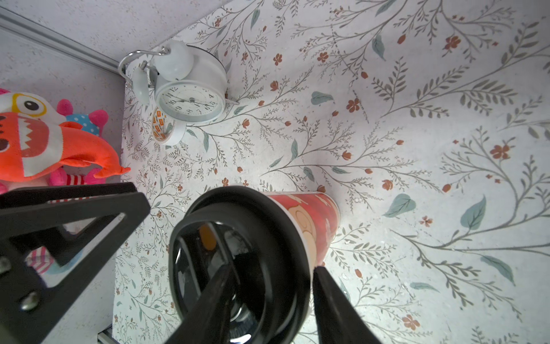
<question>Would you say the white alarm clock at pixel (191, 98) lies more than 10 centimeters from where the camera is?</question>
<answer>Yes.</answer>
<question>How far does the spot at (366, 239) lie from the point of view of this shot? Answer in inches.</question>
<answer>Around 9.1 inches.</answer>
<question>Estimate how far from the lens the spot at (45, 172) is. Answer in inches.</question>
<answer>Around 14.7 inches.</answer>
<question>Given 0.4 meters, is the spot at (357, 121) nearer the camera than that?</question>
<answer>Yes.</answer>
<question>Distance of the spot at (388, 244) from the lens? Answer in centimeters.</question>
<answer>Around 22.0 centimeters.</answer>
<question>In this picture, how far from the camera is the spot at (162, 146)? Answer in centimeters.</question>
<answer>Around 45.1 centimeters.</answer>
